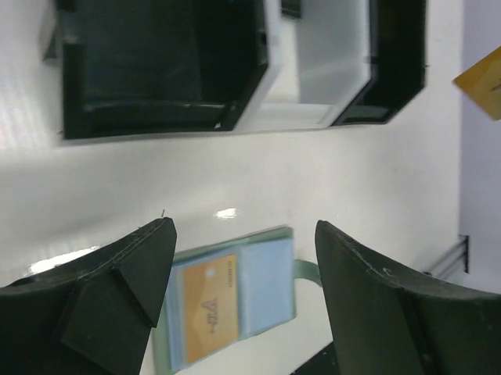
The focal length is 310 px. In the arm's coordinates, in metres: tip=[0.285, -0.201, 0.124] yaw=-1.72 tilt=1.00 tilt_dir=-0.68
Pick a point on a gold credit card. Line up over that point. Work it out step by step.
Gold credit card: pixel (211, 298)
Going straight down, the gripper lands at: (157, 201)
Error right in the picture ~ 0.044 m
Error up in the picture ~ -0.088 m
Picture right, in the arm's axes = (cos(yaw), sin(yaw)) = (cos(-1.72), sin(-1.72)) = (-0.149, -0.989)
Picture up, in the arm's axes = (-sin(yaw), cos(yaw)) = (0.989, -0.149)
Move = error right * picture right + error up * picture up = 0.044 * (-0.149, -0.989) + (-0.088) * (0.989, -0.149) = (-0.094, -0.030) m
Target = tip + move = (0.285, -0.201) + (-0.094, -0.030) = (0.191, -0.231) m
Distance to move = sqrt((-0.094)**2 + (-0.030)**2) = 0.099 m
Lined up already (within 0.02 m)? 0.099 >= 0.02, so no
